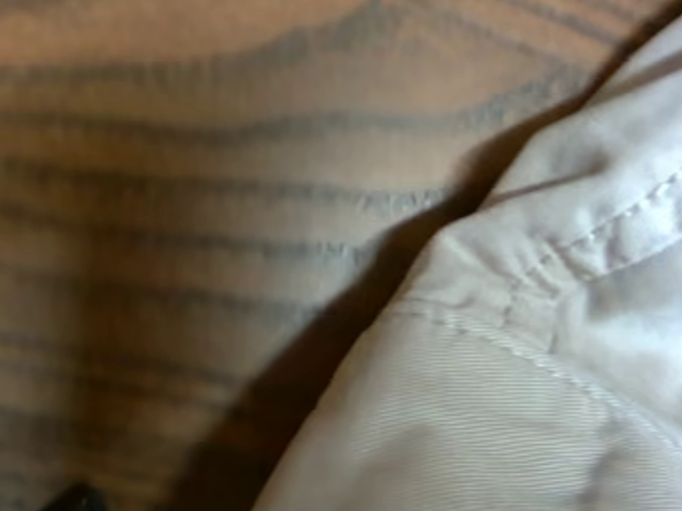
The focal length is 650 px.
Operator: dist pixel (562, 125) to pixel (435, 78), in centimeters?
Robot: 2.1cm
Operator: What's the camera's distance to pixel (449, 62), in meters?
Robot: 0.106m
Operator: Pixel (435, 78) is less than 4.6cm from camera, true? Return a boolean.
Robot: false
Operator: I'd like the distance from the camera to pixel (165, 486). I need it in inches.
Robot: 3.7in
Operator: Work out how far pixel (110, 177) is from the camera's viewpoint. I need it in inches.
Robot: 3.7in
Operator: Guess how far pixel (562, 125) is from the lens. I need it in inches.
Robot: 4.1in
